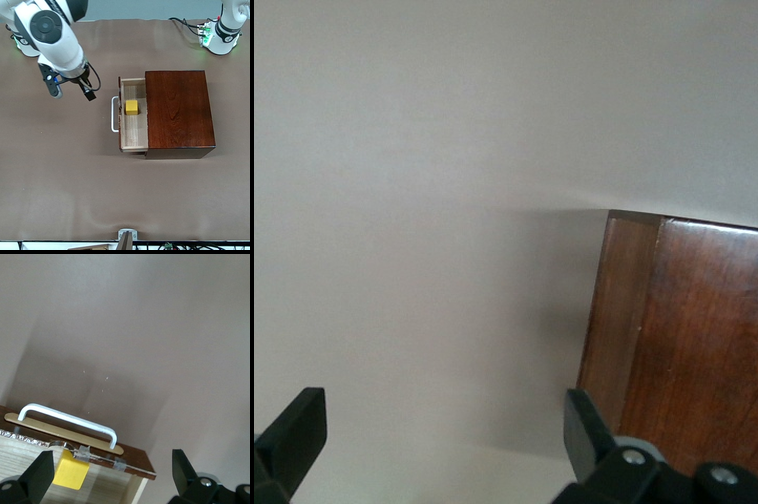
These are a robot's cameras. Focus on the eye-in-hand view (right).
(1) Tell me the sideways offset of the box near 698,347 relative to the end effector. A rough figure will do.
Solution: right: 24 centimetres
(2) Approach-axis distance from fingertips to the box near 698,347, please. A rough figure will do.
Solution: 23 centimetres
